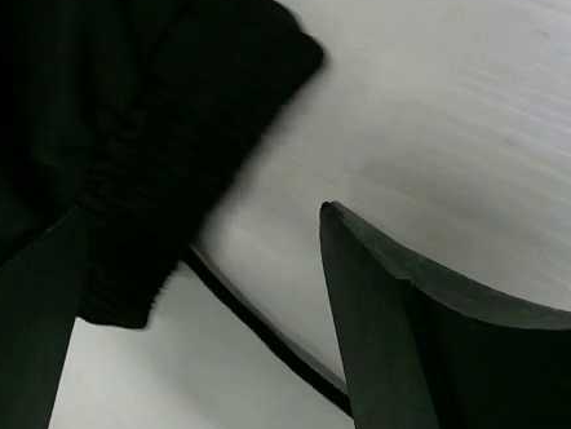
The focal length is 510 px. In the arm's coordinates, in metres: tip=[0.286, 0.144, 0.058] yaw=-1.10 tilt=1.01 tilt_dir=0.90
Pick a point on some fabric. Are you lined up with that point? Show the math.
Fabric: pixel (43, 30)
Spot straight below the gripper: (261, 204)
Gap right in the picture ≈ -0.085 m
Gap up in the picture ≈ 0.068 m
Picture right, in the arm's axes = (cos(yaw), sin(yaw)) = (cos(-1.10), sin(-1.10)) = (0.454, -0.891)
Picture up, in the arm's axes = (-sin(yaw), cos(yaw)) = (0.891, 0.454)
Move = gap right * picture right + gap up * picture up = -0.085 * (0.454, -0.891) + 0.068 * (0.891, 0.454) = (0.022, 0.107) m
Goal = tip + move = (0.286, 0.144) + (0.022, 0.107) = (0.308, 0.251) m
Distance to move = sqrt(0.022^2 + 0.107^2) = 0.109 m
Lined up (within 0.02 m)? 0.109 >= 0.02, so no
